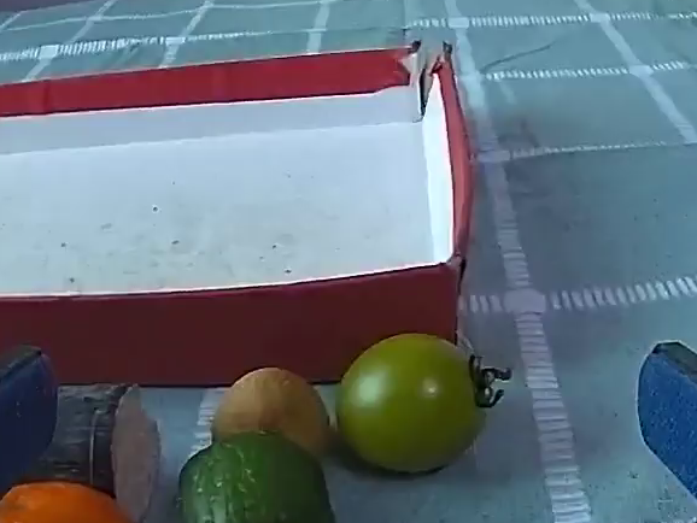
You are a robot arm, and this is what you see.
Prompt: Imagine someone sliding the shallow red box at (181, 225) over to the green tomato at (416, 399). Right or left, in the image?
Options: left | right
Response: right

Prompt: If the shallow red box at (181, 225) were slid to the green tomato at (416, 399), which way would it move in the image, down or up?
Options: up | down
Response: down

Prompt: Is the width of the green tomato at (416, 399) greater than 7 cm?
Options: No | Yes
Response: No

